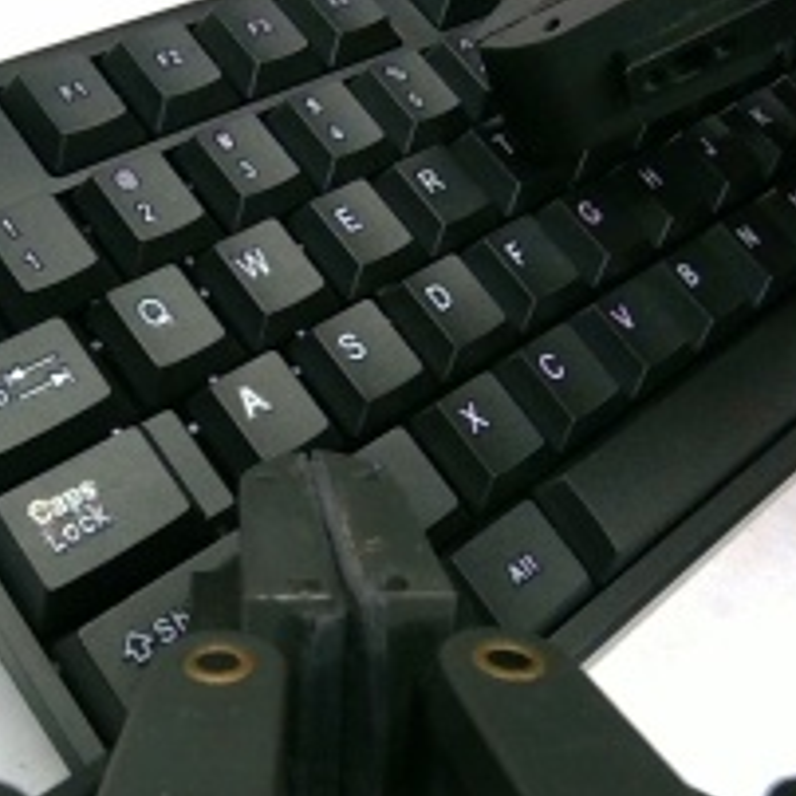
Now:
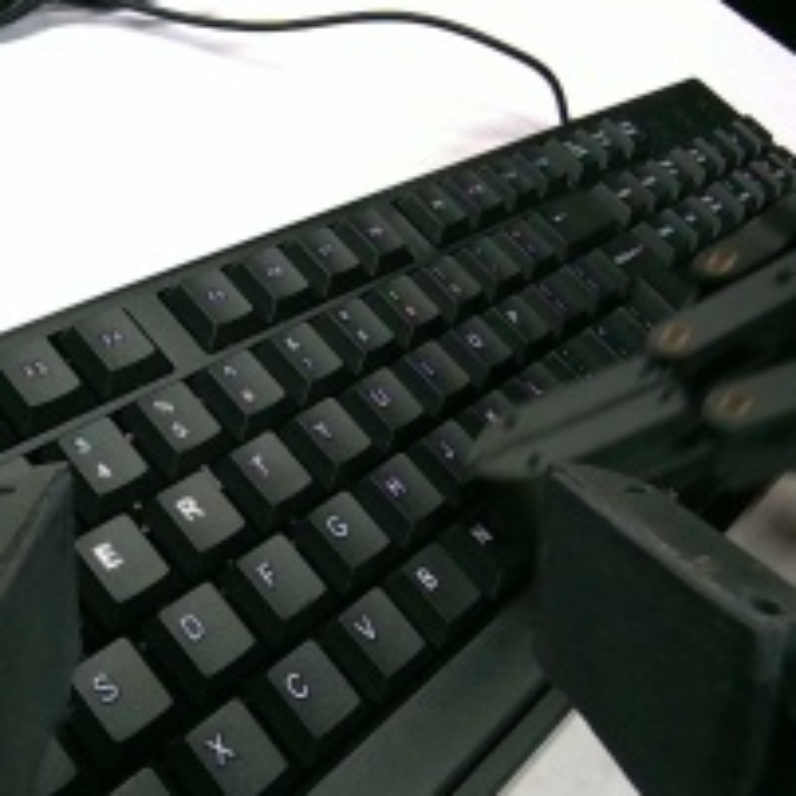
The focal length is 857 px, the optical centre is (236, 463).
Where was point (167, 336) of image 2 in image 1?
[394, 6]
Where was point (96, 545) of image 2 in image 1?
[335, 209]
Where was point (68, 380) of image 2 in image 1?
[295, 41]
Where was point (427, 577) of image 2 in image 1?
[688, 273]
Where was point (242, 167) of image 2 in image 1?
out of view
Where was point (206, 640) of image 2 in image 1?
[455, 311]
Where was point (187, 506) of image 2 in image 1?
[428, 177]
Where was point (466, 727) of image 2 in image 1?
[733, 429]
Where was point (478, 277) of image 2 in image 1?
out of view
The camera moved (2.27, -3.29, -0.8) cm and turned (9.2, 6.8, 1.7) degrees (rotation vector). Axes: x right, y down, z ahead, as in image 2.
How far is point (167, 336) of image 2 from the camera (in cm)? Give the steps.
Match in image 1: (394, 6)
Lens distortion: small
Corrected for the turn = (394, 6) rotated by (-9.2, -6.8, -1.7) degrees = (273, 172)
Disparity in y = 172 - 336 = -164 px
Pixels from centre = 172 - 463 = -291 px
Depth = (focal length × move down - pixels from centre × move ahead) / disparity = (857 × (-3.29) - (-291) × (-0.8)) / (-164) = (-2819.53 - 232.8) / (-164) = -3052.33 / (-164) = 18.6 cm
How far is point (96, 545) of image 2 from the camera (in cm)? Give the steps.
Match in image 1: (335, 209)
Lens distortion: small
Corrected for the turn = (335, 209) rotated by (-9.2, -6.8, -1.7) degrees = (226, 353)
Disparity in y = 353 - 545 = -192 px
Pixels from centre = 353 - 463 = -110 px
Depth = (focal length × move down - pixels from centre × move ahead) / disparity = (857 × (-3.29) - (-110) × (-0.8)) / (-192) = (-2819.53 - 88) / (-192) = -2907.53 / (-192) = 15.1 cm
